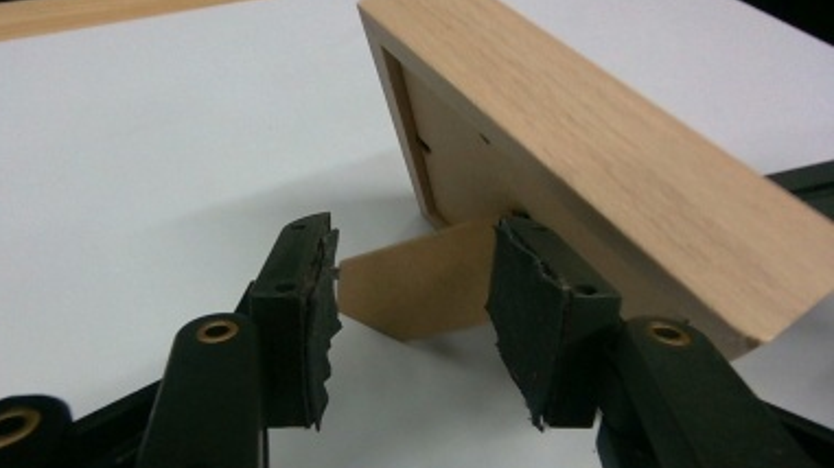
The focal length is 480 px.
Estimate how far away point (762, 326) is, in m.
0.071
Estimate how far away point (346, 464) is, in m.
0.156
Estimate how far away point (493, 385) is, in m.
0.178
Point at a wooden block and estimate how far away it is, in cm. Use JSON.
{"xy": [533, 136], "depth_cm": 9.7}
